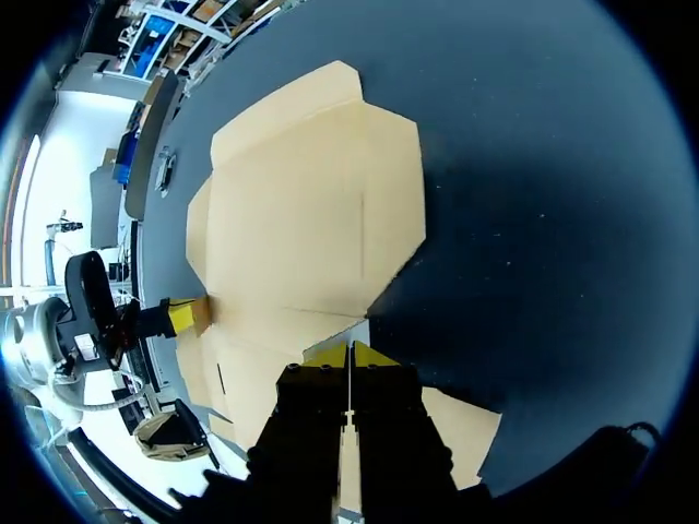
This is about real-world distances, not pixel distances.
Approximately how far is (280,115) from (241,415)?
1.036ft

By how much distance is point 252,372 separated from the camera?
0.599 feet

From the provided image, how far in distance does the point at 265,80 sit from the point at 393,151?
0.624 feet

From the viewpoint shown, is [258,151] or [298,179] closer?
[298,179]

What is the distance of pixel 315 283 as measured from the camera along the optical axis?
142mm

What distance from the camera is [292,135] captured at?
0.501 feet

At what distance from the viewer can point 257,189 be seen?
17.1 centimetres

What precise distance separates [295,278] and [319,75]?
0.516ft

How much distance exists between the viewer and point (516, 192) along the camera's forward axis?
0.283ft

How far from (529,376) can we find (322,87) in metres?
0.227

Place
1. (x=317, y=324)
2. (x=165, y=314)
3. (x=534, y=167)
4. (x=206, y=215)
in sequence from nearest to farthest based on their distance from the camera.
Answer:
1. (x=534, y=167)
2. (x=317, y=324)
3. (x=165, y=314)
4. (x=206, y=215)

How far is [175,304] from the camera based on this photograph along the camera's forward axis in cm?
18.3

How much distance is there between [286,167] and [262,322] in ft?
0.395

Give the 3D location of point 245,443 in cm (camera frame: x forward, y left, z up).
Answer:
(20.6, 13.9, -23.7)

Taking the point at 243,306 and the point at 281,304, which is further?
the point at 243,306

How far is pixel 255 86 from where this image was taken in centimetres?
18.8

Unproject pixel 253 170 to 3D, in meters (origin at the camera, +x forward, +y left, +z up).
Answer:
(0.174, 0.084, 0.079)

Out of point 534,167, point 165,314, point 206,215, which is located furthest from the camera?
point 206,215

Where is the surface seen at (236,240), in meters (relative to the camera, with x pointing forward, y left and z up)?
(0.185, 0.102, 0.019)

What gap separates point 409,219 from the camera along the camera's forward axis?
0.112 meters

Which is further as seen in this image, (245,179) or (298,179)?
(245,179)

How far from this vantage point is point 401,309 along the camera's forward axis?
0.382ft
